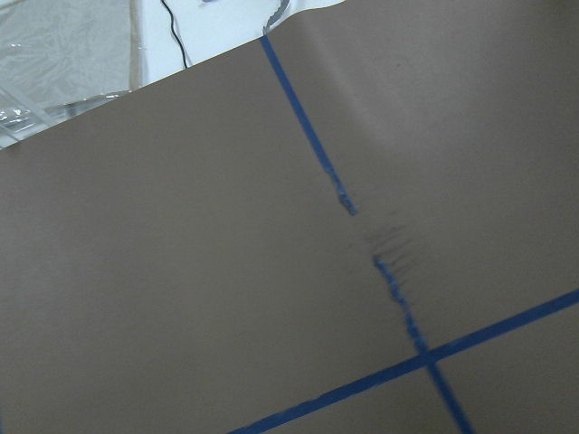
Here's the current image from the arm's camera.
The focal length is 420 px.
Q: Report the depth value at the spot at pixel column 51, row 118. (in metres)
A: Roughly 0.636 m.
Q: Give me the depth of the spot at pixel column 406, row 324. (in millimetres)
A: Roughly 359 mm.
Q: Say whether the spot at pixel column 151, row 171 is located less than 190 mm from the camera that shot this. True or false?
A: false
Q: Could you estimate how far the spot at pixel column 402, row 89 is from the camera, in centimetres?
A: It's 44.3 cm away.
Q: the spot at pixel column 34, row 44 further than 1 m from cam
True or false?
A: false
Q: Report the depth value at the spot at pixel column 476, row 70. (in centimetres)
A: 43.8 cm.
